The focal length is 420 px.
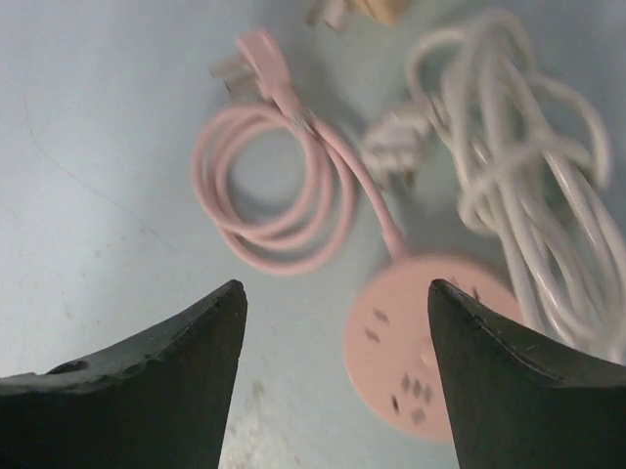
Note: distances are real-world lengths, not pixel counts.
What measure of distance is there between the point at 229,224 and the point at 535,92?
0.188m

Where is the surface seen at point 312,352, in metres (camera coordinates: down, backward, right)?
(0.077, -0.274, 0.000)

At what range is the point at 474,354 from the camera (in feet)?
0.307

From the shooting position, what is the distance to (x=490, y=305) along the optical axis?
0.204 meters

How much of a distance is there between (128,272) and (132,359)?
0.835 ft

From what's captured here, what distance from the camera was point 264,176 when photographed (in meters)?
0.268

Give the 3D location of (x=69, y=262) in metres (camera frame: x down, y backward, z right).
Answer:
(0.022, -0.334, -0.187)

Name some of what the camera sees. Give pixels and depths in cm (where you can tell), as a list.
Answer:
- white plug [393, 146]: 21.2 cm
- bundled white cable [525, 196]
- pink socket [428, 342]
- pink plug [247, 54]: 23.2 cm

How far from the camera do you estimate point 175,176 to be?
29.0 cm

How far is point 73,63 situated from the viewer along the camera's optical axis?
306 millimetres

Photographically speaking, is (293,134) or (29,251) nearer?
(293,134)

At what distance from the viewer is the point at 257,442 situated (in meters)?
0.299

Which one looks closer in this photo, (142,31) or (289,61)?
(289,61)

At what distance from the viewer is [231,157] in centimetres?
27.4

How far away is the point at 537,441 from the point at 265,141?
9.05 inches

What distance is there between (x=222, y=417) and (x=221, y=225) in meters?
0.169

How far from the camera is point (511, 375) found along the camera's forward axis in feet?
0.240

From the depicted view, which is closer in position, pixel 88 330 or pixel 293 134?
pixel 293 134
